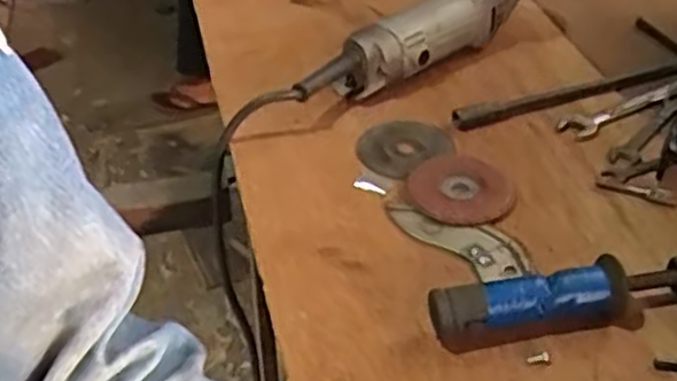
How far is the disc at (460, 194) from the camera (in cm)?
64.3
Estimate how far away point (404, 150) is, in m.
0.69
